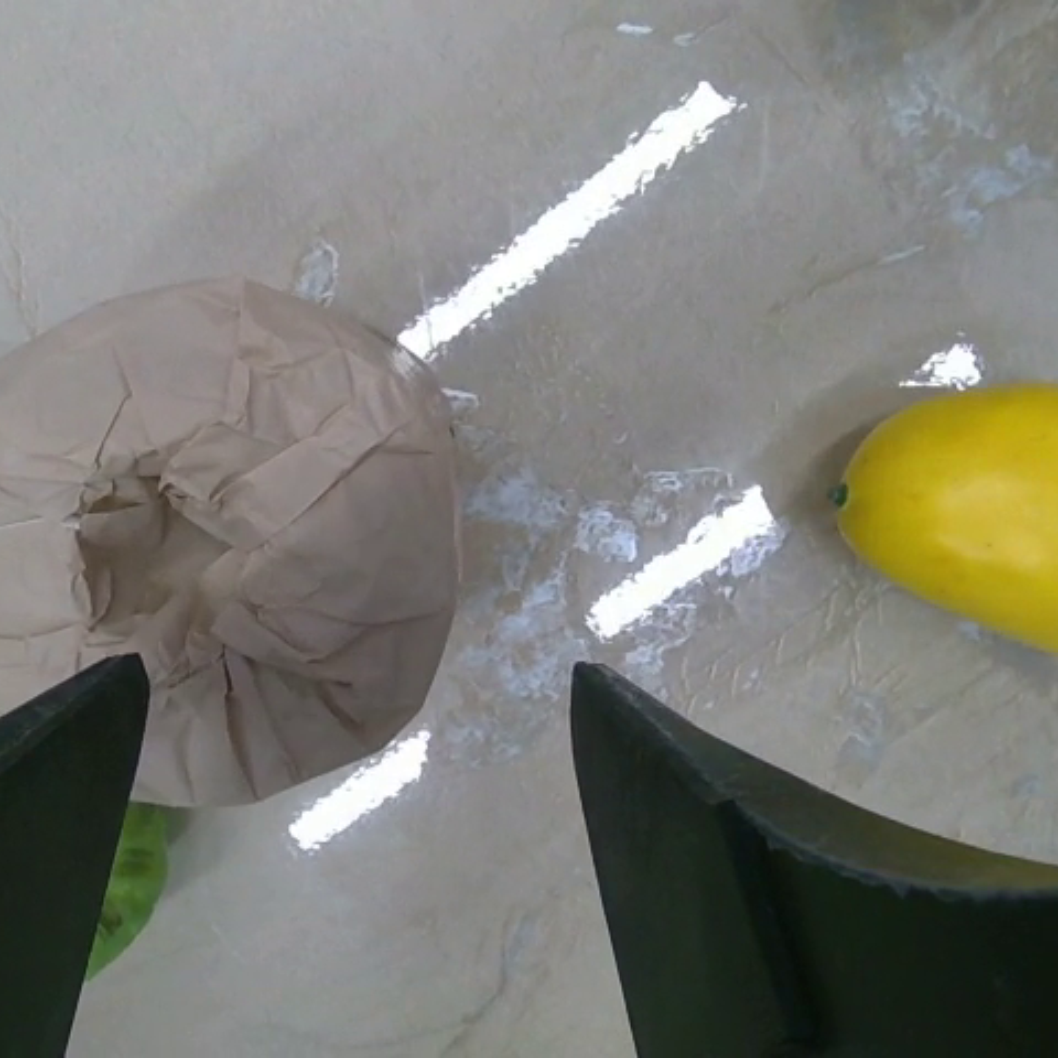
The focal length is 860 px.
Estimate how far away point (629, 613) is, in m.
0.266
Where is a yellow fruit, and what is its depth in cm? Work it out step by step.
Location: (964, 497)
Endpoints: (962, 393), (962, 613)
Apparent span = 613 - 393 = 220 px
Real span: about 5.5 cm
Distance from the camera = focal length * real span / apparent span = 860 * 5.5 / 220 = 21.5 cm
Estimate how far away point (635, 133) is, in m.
0.245
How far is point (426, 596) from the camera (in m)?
0.157
